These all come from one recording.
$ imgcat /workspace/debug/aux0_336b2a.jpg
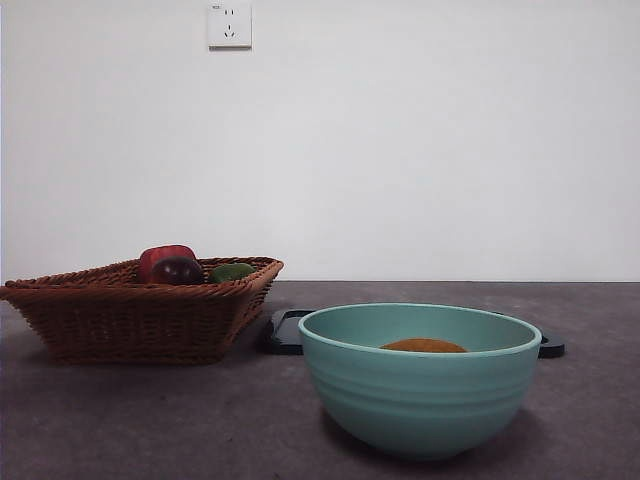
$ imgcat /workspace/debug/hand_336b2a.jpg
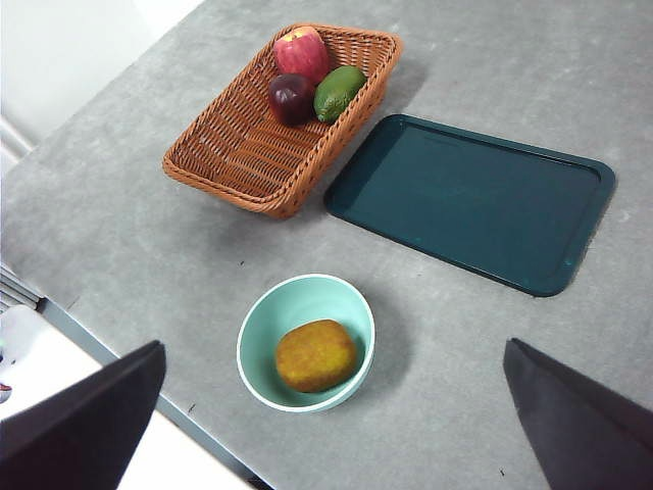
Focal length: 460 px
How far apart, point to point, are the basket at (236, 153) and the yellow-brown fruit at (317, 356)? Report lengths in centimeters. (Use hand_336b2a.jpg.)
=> 32.4 centimeters
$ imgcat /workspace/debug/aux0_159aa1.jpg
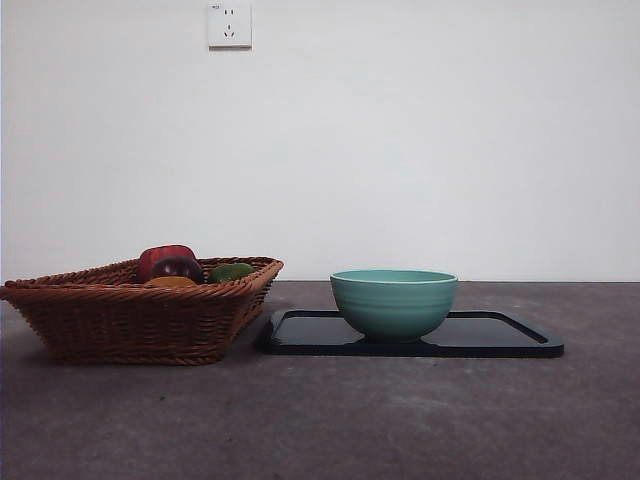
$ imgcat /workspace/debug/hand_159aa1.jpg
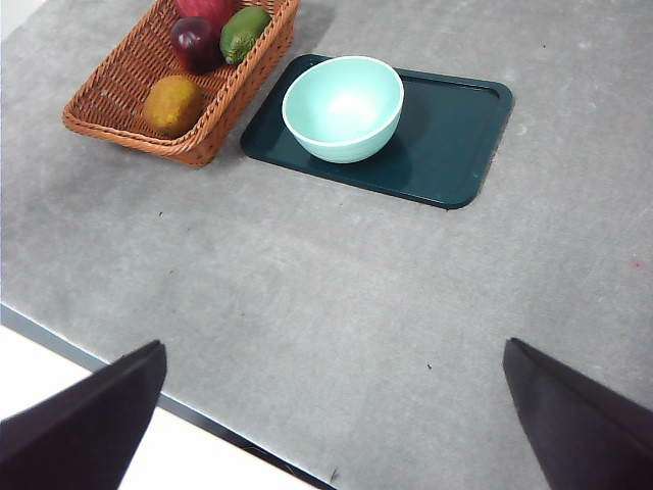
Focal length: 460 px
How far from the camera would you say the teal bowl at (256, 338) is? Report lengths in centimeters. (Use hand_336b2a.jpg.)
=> 41.3 centimeters
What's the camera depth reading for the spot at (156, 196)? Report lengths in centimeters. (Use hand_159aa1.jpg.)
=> 50.8 centimeters
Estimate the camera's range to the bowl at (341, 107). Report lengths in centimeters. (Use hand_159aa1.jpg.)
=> 49.6 centimeters
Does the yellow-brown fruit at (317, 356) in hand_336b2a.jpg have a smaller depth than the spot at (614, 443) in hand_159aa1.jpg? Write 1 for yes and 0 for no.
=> 0
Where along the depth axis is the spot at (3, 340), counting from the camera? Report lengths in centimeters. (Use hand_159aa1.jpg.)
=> 45.4 centimeters
